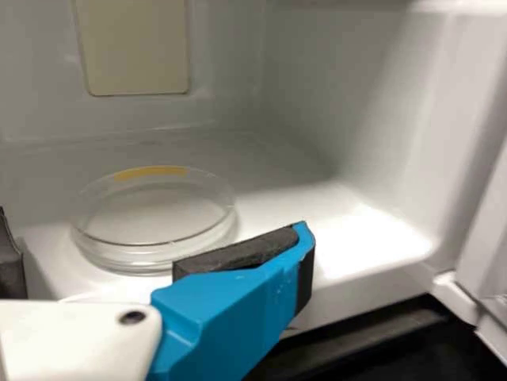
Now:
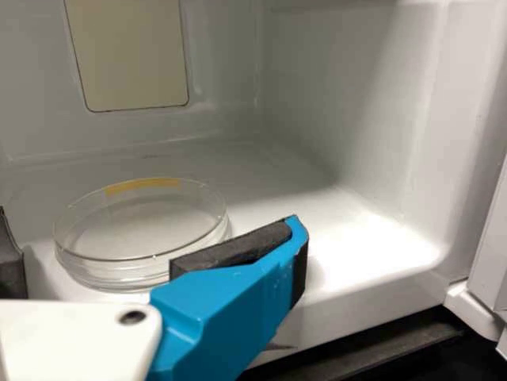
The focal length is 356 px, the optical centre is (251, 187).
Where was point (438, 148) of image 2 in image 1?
[435, 149]
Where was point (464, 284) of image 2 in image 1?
[451, 274]
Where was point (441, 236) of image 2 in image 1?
[434, 230]
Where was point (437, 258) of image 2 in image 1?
[429, 250]
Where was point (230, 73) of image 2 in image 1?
[231, 63]
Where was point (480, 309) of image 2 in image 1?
[464, 297]
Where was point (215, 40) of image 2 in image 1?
[218, 30]
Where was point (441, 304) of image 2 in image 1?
[428, 292]
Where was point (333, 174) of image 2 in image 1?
[332, 168]
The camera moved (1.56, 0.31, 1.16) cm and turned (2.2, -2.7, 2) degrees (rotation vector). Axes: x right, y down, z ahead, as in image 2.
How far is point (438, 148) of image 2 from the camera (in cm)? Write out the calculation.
In image 1: (435, 149)
Lens distortion: small
With the camera's turn undone = (435, 149) rotated by (-2.2, 2.7, -2) degrees = (455, 155)
Disparity in x = 455 - 438 = 17 px
Pixels from centre = 455 - 251 = 204 px
Depth = (focal length * move right - pixels from centre * move ahead) / disparity = (356 * 1.56 - 204 * 1.16) / 17 = (555.36 - 236.64) / 17 = 318.72 / 17 = 18.7 cm
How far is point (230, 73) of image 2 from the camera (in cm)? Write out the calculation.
In image 1: (231, 63)
Lens distortion: small
With the camera's turn undone = (231, 63) rotated by (-2.2, 2.7, -2) degrees = (244, 79)
Disparity in x = 244 - 230 = 14 px
Pixels from centre = 244 - 251 = -7 px
Depth = (focal length * move right - pixels from centre * move ahead) / disparity = (356 * 1.56 - (-7) * 1.16) / 14 = (555.36 - (-8.12)) / 14 = 563.48 / 14 = 40.2 cm
